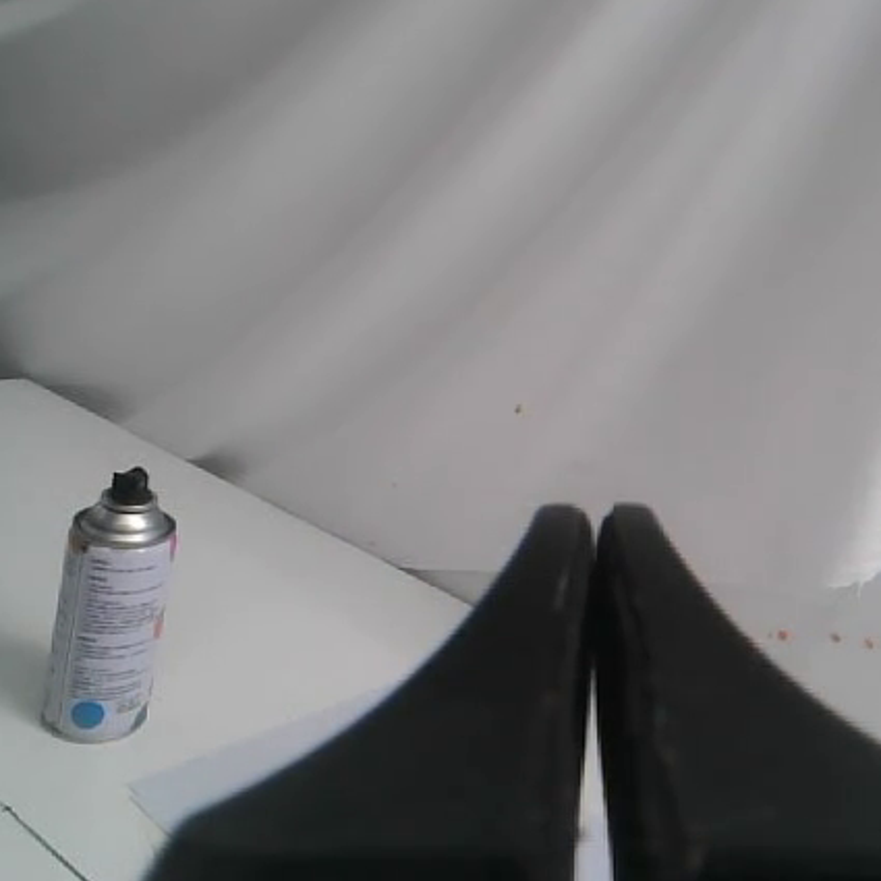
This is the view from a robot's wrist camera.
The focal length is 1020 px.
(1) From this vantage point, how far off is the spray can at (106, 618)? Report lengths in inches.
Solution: 23.4in
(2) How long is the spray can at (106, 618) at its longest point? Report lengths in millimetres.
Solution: 171mm
